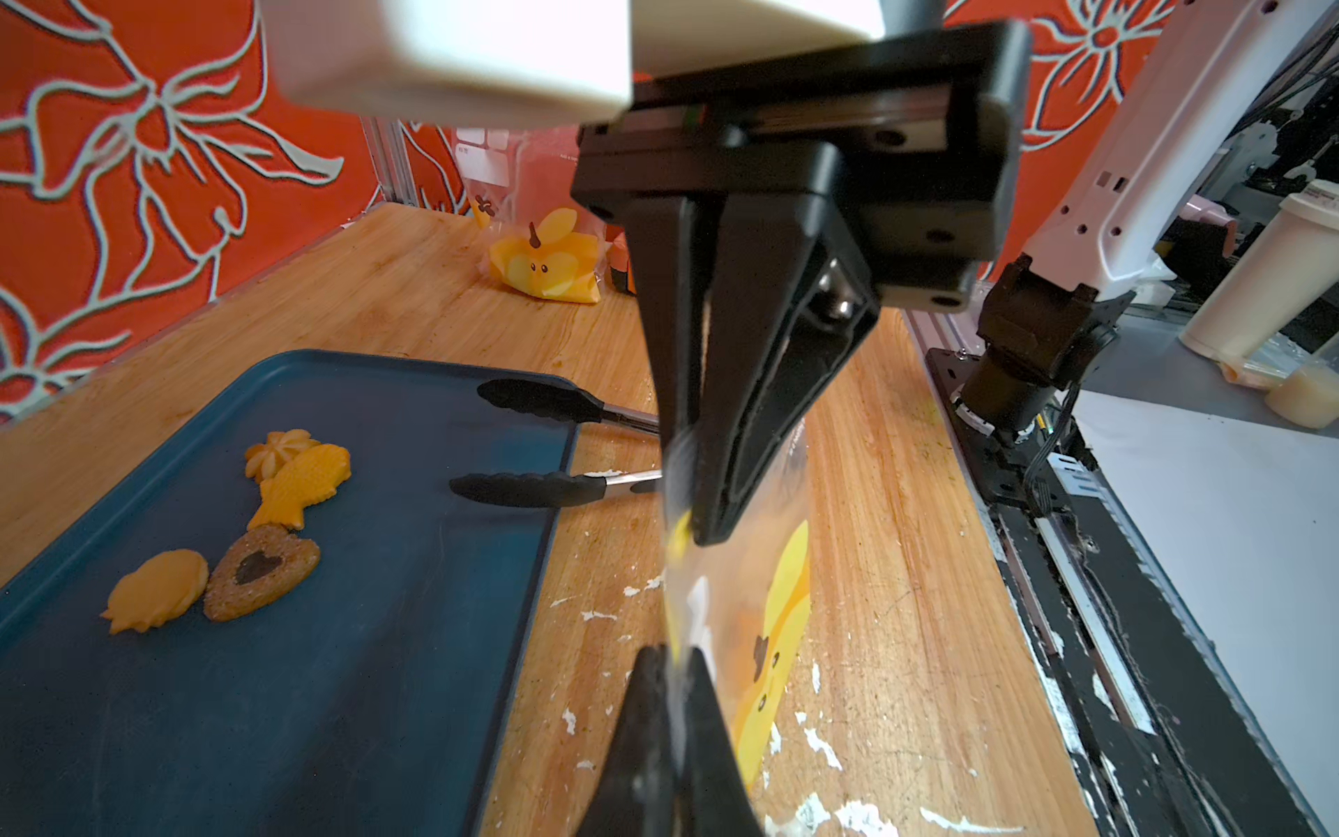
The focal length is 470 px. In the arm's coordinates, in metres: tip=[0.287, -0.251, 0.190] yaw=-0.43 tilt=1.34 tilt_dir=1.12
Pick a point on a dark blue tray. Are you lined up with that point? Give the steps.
Dark blue tray: at (318, 716)
Where the gripper would land if it went straight down: (678, 669)
Error right in the picture ≈ -0.163 m
Error up in the picture ≈ 0.042 m, ignoring height (the point only appears below the landing spot because of the viewpoint)
Picture right, in the arm's axes = (cos(yaw), sin(yaw)) = (cos(-0.43), sin(-0.43)) = (0.909, -0.417)
Picture up, in the arm's axes = (-sin(yaw), cos(yaw)) = (0.417, 0.909)
Move = error right × picture right + error up × picture up = -0.163 × (0.909, -0.417) + 0.042 × (0.417, 0.909) = (-0.131, 0.106) m
Goal = tip + move = (0.287, -0.251) + (-0.131, 0.106) = (0.156, -0.145) m
Length of the move = √((-0.131)² + 0.106²) = 0.169 m
Lined up (within 0.02 m)? 0.169 ≥ 0.02, so no
